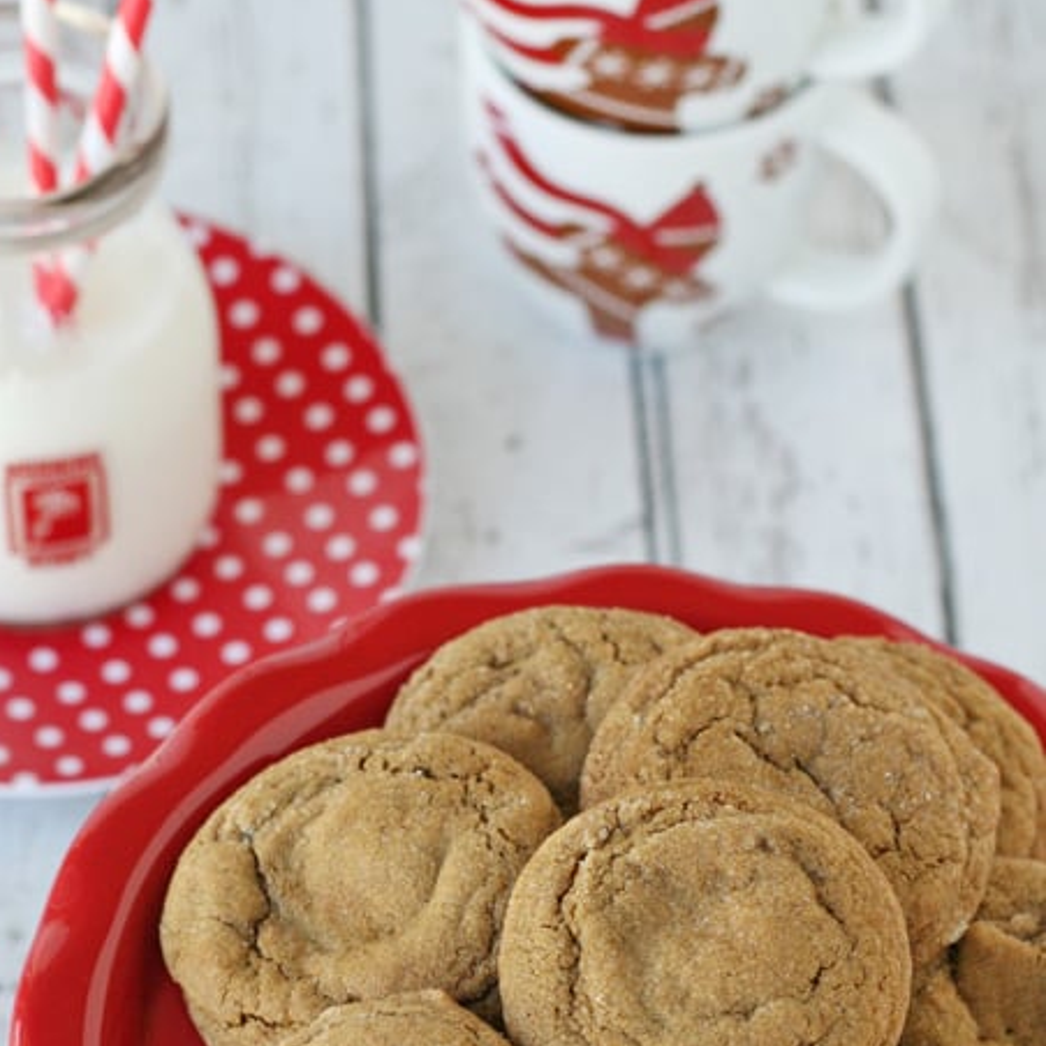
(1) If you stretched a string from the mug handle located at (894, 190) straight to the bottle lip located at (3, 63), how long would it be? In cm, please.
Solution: 19.8
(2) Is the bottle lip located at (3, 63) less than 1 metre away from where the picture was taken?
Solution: yes
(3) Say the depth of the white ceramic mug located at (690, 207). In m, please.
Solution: 0.824
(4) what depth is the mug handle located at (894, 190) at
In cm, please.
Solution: 83.5
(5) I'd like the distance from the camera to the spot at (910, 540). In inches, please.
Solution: 33.3
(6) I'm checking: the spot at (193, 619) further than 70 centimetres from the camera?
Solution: yes
